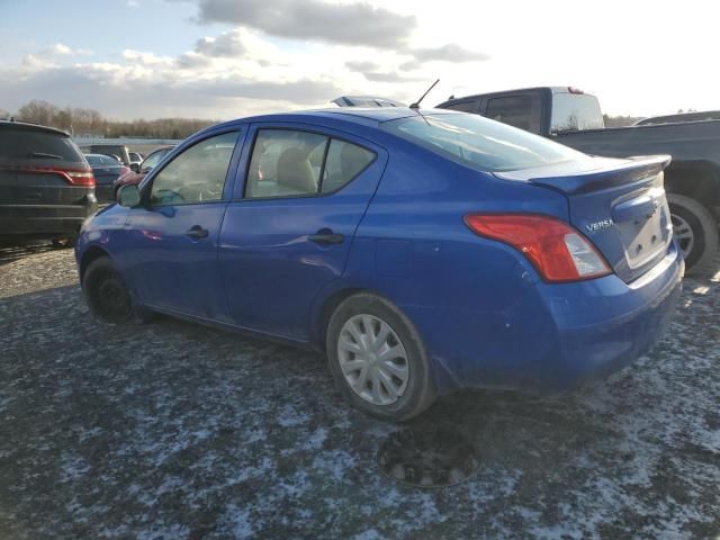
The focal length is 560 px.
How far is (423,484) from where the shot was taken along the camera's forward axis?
92.4 inches

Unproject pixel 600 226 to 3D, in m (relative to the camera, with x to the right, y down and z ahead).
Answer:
(1.02, -0.18, 2.39)

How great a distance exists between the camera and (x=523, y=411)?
115 inches

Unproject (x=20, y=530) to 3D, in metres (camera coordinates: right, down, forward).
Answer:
(-1.30, 1.00, 2.16)

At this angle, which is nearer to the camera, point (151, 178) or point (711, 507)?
point (711, 507)

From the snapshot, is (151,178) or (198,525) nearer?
(198,525)

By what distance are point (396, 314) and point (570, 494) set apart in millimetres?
1041

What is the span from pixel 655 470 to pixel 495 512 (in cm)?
76

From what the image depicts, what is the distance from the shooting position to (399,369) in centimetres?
274

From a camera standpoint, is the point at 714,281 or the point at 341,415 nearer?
the point at 341,415

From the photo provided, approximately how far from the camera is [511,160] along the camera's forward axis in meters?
2.83

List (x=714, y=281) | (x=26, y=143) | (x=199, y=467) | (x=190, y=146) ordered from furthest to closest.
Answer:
(x=26, y=143) → (x=714, y=281) → (x=190, y=146) → (x=199, y=467)

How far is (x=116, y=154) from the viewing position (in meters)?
24.8

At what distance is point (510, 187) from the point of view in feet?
7.84

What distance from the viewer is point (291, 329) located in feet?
10.5

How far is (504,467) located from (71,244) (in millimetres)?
8547

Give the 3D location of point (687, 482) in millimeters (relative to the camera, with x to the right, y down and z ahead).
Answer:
(1332, 861, 2291)

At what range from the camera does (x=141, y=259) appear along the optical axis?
4.11 metres

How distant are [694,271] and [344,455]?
4.47 metres

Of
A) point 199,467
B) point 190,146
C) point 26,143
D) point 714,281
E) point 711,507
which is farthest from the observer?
point 26,143

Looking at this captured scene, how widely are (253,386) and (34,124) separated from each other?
5.95 m

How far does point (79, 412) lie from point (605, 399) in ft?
9.41

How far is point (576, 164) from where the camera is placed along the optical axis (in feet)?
9.34
